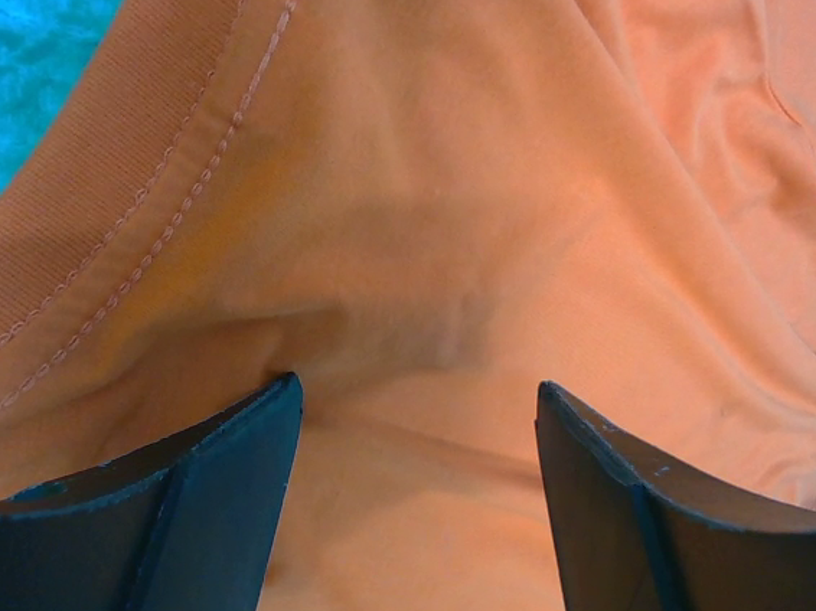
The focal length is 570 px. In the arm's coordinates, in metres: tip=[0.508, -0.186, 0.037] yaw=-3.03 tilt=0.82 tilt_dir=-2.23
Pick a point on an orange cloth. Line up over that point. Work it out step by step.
Orange cloth: at (436, 195)
Spot straight below the gripper: (379, 369)
Gap right in the image: about 0.021 m
Gap up in the image: about 0.049 m
Image right, in the arm's axes = (cos(yaw), sin(yaw)) = (cos(-3.03), sin(-3.03)) = (-0.994, -0.111)
Image up, in the arm's axes = (-sin(yaw), cos(yaw)) = (0.111, -0.994)
Move = gap right * image right + gap up * image up = 0.021 * (-0.994, -0.111) + 0.049 * (0.111, -0.994) = (-0.015, -0.051) m
Goal = tip + move = (0.508, -0.186) + (-0.015, -0.051) = (0.493, -0.237) m
Length of the move = sqrt((-0.015)^2 + (-0.051)^2) = 0.053 m
Lined up before moving (within 0.02 m)? 0.053 >= 0.02, so no
